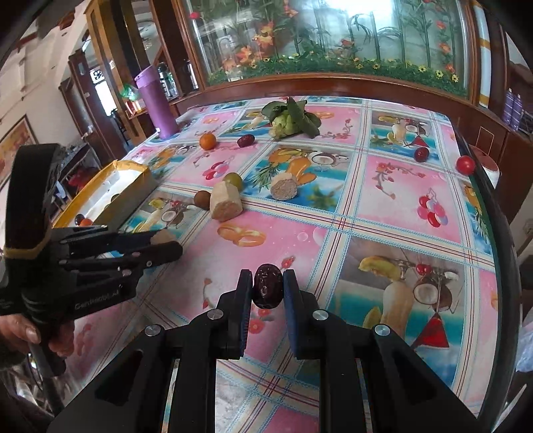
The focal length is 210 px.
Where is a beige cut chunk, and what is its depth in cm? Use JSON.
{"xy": [225, 205], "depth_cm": 19.8}
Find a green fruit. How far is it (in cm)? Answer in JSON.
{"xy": [232, 178], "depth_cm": 23.2}
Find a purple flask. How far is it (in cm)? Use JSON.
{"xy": [149, 83], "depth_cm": 37.5}
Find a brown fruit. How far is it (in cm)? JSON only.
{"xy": [202, 197], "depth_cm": 22.3}
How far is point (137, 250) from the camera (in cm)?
13.9
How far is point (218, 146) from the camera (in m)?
0.356
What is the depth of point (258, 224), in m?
0.203
